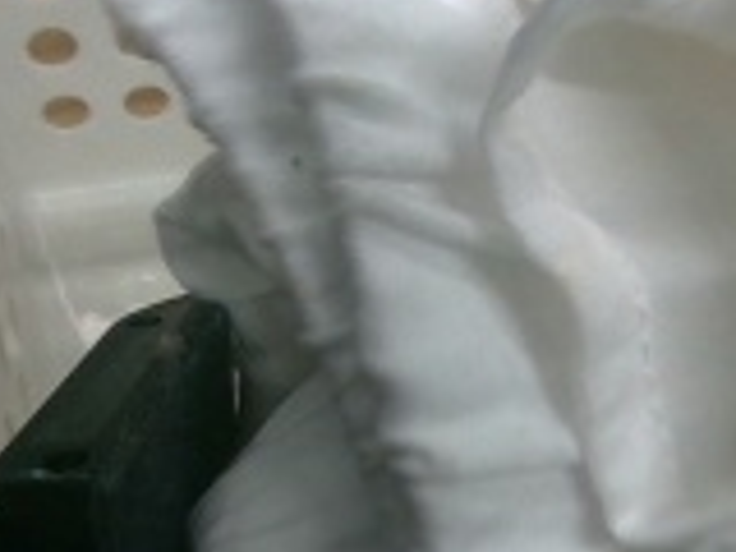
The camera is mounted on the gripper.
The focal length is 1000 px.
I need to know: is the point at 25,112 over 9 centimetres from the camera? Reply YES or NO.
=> YES
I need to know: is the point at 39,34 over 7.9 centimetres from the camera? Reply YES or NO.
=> YES
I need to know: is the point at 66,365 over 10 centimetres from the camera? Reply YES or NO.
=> YES
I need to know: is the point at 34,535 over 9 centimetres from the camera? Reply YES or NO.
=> NO
